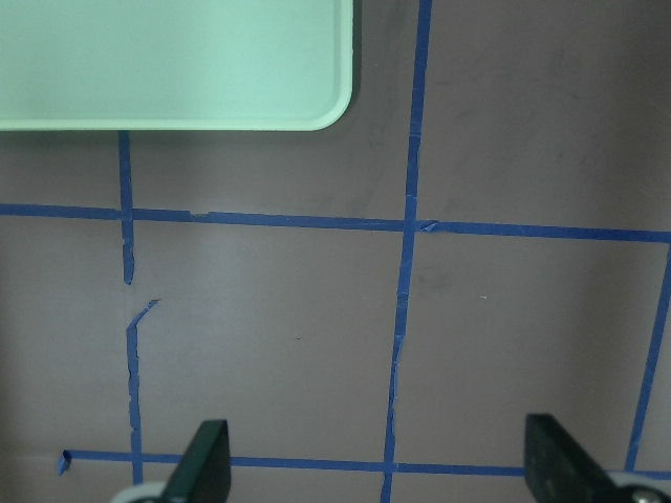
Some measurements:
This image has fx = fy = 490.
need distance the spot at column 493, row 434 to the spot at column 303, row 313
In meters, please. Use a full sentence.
The spot at column 493, row 434 and the spot at column 303, row 313 sit about 0.221 meters from each other.
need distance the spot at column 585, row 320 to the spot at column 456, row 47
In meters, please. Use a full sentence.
The spot at column 585, row 320 and the spot at column 456, row 47 sit about 0.268 meters from each other.
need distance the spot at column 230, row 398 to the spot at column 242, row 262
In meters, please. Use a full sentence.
The spot at column 230, row 398 and the spot at column 242, row 262 sit about 0.135 meters from each other.
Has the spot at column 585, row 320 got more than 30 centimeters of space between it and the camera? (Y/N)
Y
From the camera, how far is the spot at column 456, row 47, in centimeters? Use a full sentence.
The estimated depth of the spot at column 456, row 47 from the camera is 39.1 centimeters.
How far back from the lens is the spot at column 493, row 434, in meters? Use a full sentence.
The camera is separated from the spot at column 493, row 434 by 0.472 meters.
